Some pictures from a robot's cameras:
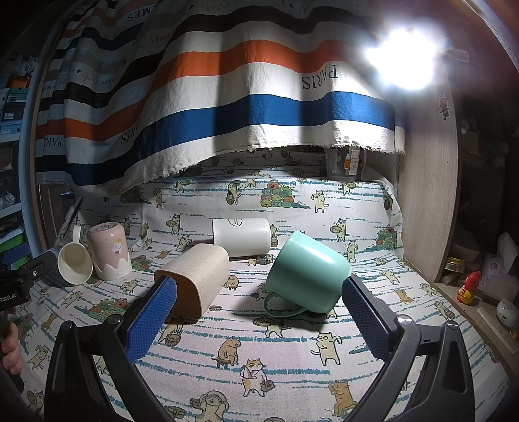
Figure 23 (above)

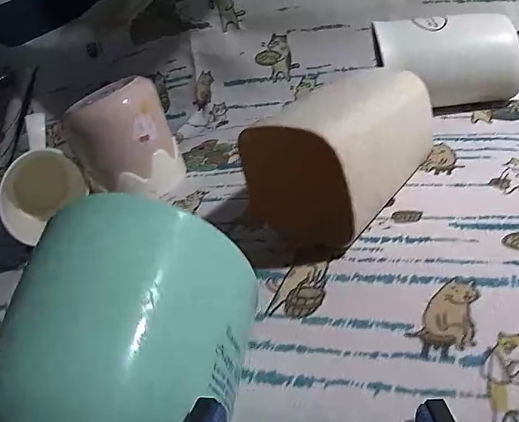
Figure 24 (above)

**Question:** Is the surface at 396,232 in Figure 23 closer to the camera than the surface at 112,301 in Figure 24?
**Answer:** No.

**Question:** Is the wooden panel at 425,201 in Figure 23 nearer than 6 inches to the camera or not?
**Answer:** No.

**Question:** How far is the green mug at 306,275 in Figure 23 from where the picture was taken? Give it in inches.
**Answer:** Approx. 8.5 inches.

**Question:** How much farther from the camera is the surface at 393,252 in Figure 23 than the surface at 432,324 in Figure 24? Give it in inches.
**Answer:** 8.9 inches.

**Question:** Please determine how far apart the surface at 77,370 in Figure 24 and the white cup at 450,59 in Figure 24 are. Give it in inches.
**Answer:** Approx. 12.4 inches.

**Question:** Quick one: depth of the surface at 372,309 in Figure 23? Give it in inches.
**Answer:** Approx. 2.9 inches.

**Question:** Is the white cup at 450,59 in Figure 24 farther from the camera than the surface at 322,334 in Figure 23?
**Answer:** Yes.

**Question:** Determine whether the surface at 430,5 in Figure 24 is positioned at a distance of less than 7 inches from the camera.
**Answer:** No.

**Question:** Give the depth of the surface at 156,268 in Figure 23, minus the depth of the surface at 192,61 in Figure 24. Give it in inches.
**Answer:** -6.7 inches.

